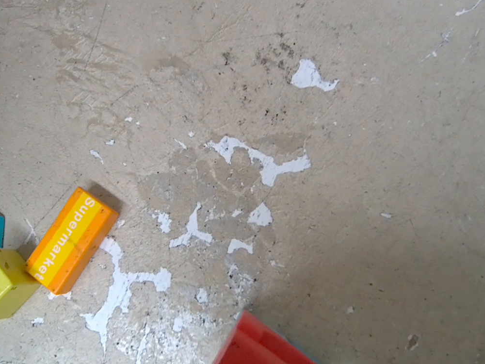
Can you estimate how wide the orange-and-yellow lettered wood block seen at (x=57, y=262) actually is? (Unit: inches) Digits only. 1.2
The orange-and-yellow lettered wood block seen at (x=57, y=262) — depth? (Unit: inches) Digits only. 7.9
